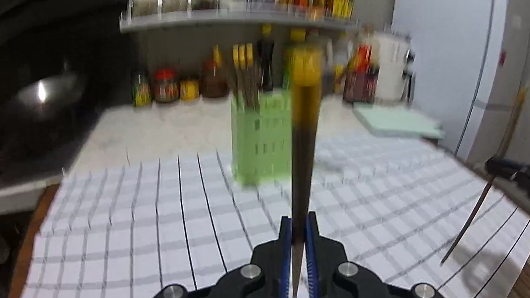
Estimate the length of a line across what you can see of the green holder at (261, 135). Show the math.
True span: about 15.1 cm
Edges: (260, 93), (262, 180)
Span in the image = sqrt((262 - 260)^2 + (180 - 93)^2) = 87 px
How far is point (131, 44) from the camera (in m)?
0.594
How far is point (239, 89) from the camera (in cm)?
30.2
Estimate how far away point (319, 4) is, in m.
0.702
